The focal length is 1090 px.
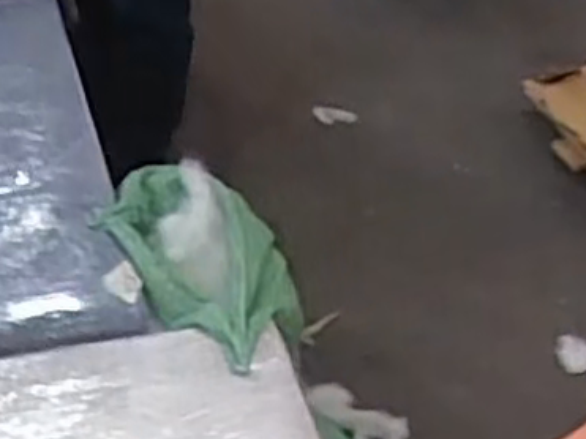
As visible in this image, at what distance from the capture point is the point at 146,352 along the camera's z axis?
1048 mm

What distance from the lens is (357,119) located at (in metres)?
2.384

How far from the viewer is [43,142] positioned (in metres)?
1.222

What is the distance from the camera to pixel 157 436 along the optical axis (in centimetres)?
98.7

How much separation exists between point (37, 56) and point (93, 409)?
0.568 meters

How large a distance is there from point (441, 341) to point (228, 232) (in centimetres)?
87.7

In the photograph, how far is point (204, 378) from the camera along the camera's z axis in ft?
3.423

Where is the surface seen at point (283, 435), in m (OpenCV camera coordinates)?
(-0.009, 0.200, 1.007)

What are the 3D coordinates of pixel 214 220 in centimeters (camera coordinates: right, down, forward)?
(-8.5, 0.1, 115.8)

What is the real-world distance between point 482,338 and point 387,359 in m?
0.179

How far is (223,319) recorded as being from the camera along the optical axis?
1.090m

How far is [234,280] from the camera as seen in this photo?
3.704ft

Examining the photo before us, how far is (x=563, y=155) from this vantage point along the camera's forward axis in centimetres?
232.7

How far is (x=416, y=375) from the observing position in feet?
6.179

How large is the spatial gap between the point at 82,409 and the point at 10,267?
0.611 ft

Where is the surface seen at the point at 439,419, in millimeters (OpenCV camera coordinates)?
(242, 332, 1818)
